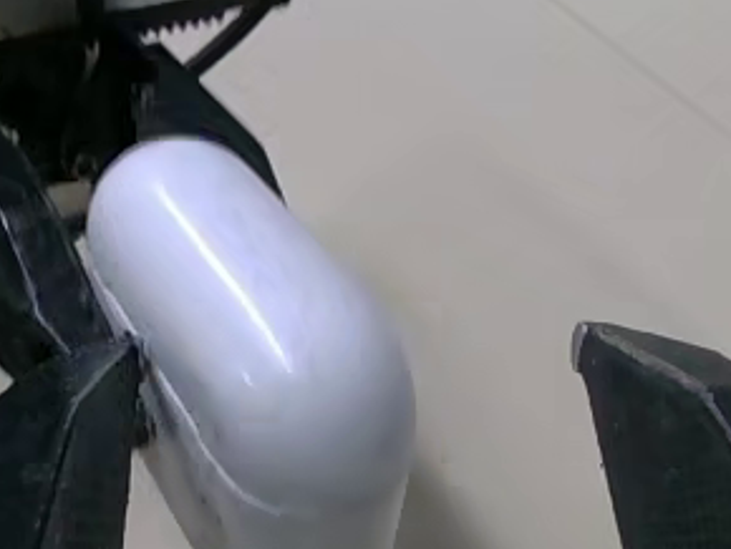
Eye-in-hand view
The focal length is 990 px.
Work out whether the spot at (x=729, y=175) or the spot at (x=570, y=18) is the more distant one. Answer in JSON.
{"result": "spot at (x=570, y=18)"}
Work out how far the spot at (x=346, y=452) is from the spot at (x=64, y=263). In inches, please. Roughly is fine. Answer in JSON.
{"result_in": 2}
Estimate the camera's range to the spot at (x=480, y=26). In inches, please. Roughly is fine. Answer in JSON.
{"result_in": 16}
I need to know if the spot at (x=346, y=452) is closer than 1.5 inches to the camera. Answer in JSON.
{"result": false}
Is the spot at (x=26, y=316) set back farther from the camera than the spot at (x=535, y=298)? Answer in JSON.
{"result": false}
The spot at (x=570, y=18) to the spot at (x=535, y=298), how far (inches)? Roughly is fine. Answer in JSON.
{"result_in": 6}
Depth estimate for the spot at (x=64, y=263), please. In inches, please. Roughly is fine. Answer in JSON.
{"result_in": 4}
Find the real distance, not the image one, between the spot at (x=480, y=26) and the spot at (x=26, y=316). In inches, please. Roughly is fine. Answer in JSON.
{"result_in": 14}
